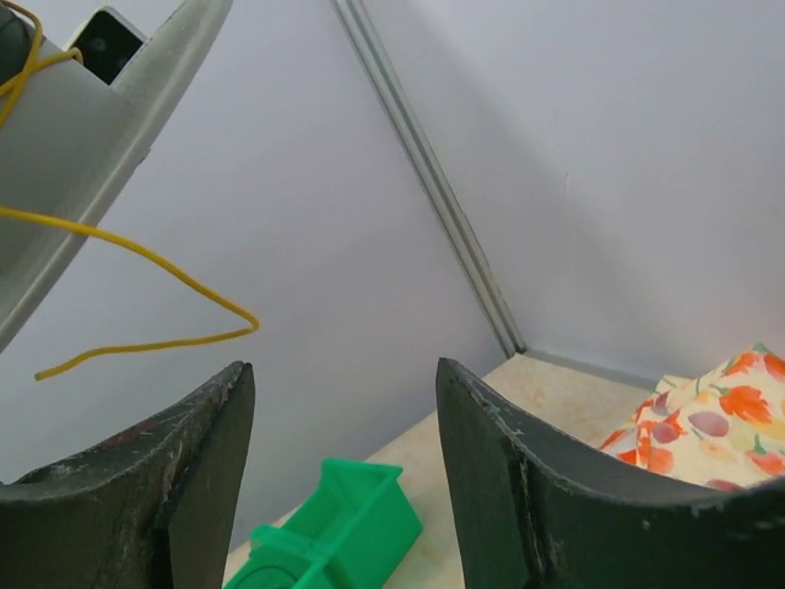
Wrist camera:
| TCP lateral offset to the floral cloth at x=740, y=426 | right 28.0cm |
| finger-to-spool gap | 10.5cm |
| TCP advance needed to reach the floral cloth | 9.3cm |
